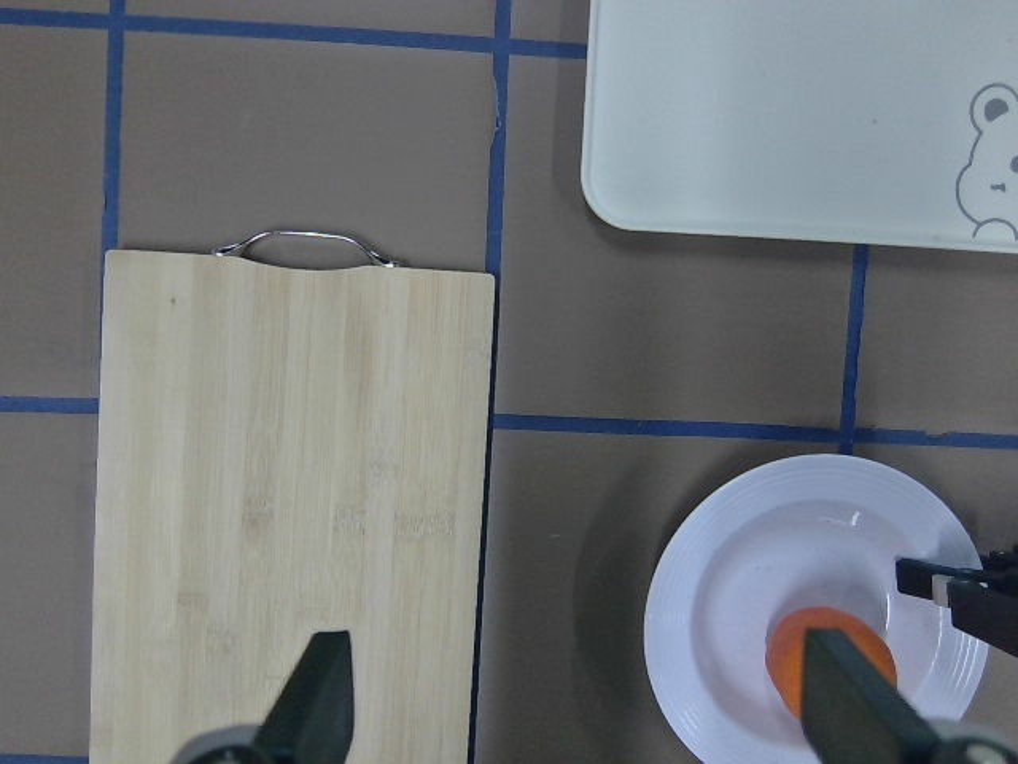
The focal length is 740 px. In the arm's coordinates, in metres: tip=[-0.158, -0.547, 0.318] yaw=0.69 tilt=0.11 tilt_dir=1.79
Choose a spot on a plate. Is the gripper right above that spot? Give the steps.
Plate: pixel (807, 532)
Going straight down, the gripper lands at: (511, 466)
Error right in the image ≈ 0.193 m
Error up in the image ≈ -0.047 m
Image right, in the arm's axes = (cos(yaw), sin(yaw)) = (cos(0.69), sin(0.69)) = (0.771, 0.637)
Image up, in the arm's axes = (-sin(yaw), cos(yaw)) = (-0.637, 0.771)
Move = error right × image right + error up × image up = 0.193 × (0.771, 0.637) + (-0.047) × (-0.637, 0.771) = (0.179, 0.087) m
New position = tip + move = (-0.158, -0.547) + (0.179, 0.087) = (0.021, -0.460) m
Length of the move = √(0.179² + 0.087²) = 0.199 m
Lined up (within 0.02 m)? 0.199 ≥ 0.02, so no
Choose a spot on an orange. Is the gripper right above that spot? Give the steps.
Orange: pixel (786, 645)
Going straight down, the gripper lands at: (511, 466)
Error right in the image ≈ 0.171 m
Error up in the image ≈ -0.114 m
Image right, in the arm's axes = (cos(yaw), sin(yaw)) = (cos(0.69), sin(0.69)) = (0.771, 0.637)
Image up, in the arm's axes = (-sin(yaw), cos(yaw)) = (-0.637, 0.771)
Move = error right × image right + error up × image up = 0.171 × (0.771, 0.637) + (-0.114) × (-0.637, 0.771) = (0.204, 0.021) m
New position = tip + move = (-0.158, -0.547) + (0.204, 0.021) = (0.046, -0.526) m
Length of the move = √(0.204² + 0.021²) = 0.205 m
Lined up (within 0.02 m)? 0.205 ≥ 0.02, so no
